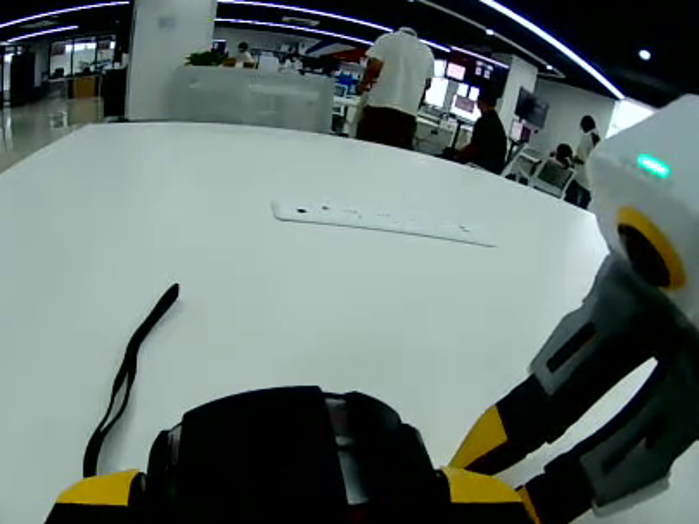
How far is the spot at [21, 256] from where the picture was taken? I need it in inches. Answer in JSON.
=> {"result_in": 8.6}
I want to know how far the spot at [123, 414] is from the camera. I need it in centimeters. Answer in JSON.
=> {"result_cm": 13.9}
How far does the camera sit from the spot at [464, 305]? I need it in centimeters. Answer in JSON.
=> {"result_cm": 31.2}
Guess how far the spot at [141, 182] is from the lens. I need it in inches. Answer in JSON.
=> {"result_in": 15.8}
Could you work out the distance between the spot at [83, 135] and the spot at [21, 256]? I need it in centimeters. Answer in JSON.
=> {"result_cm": 56.8}
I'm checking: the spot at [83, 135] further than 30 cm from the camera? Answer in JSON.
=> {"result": true}
